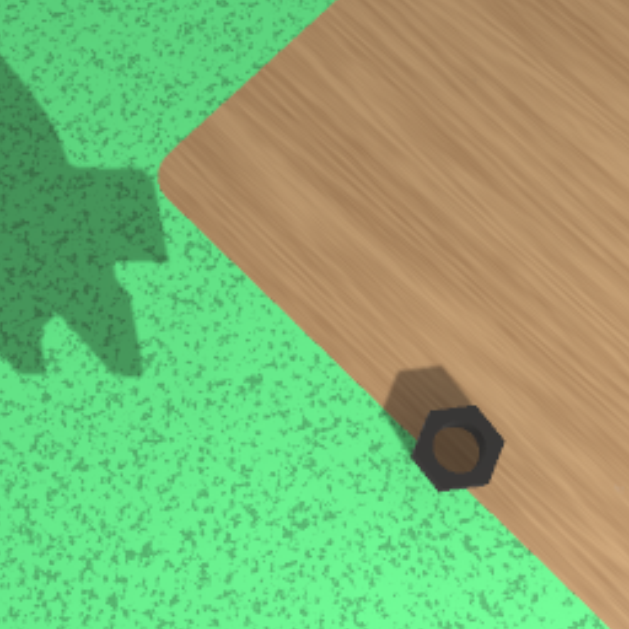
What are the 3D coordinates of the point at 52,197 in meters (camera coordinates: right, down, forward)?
(-0.097, -0.042, 0.306)

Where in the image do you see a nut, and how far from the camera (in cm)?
(482, 438), 26.3 cm

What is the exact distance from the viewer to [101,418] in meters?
0.282

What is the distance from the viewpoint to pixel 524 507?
26.8 centimetres

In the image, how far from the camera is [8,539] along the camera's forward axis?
271 mm

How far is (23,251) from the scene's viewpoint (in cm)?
30.0

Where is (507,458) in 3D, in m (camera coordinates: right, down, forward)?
(0.065, 0.049, 0.273)

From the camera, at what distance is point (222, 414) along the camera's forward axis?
28.1cm

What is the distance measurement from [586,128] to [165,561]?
21.4cm

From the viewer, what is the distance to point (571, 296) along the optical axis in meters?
0.288

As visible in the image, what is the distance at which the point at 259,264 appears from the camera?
0.968 feet

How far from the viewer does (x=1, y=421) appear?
28.3 centimetres

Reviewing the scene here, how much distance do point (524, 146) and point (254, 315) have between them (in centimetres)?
11.6
